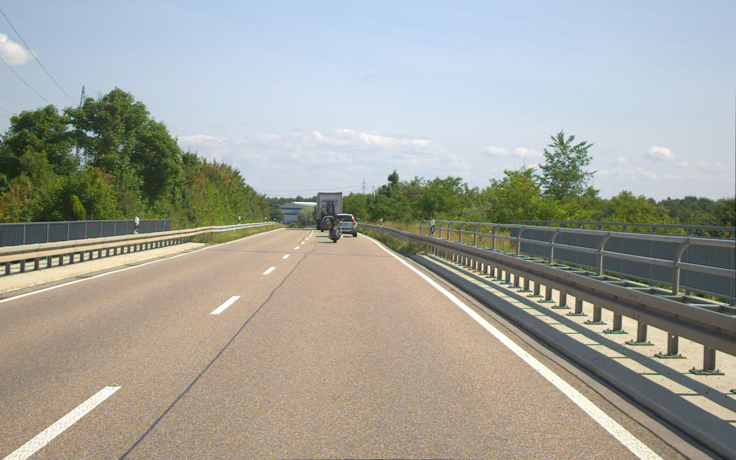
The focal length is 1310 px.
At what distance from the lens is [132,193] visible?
6334cm

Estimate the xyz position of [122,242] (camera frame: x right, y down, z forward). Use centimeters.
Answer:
(-741, 52, 4008)

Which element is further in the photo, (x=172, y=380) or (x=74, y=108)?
(x=74, y=108)

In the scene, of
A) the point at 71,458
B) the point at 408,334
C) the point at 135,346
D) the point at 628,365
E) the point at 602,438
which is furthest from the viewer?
the point at 408,334

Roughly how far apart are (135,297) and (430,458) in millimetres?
14534

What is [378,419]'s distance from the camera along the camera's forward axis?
31.0 ft

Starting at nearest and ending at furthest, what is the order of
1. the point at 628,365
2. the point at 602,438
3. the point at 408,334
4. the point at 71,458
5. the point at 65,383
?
the point at 71,458
the point at 602,438
the point at 65,383
the point at 628,365
the point at 408,334

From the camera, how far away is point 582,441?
8.56m

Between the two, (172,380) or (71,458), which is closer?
(71,458)

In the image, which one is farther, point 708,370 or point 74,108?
point 74,108

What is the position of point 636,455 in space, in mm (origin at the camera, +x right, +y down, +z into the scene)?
(1686, 1420, 8171)

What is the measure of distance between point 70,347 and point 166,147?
61853 millimetres

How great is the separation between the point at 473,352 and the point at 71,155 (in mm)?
61370

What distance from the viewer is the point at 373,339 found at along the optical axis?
15064 mm

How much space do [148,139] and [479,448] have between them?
70912mm

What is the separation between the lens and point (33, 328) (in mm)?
16257

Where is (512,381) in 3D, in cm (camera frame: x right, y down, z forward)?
(129, 136, 1152)

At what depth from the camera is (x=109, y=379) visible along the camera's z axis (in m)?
11.6

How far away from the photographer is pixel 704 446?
27.6 ft

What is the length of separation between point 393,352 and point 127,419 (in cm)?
474

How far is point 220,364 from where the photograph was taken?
12780mm

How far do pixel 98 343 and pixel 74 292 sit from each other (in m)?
8.51

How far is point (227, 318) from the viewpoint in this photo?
17883mm
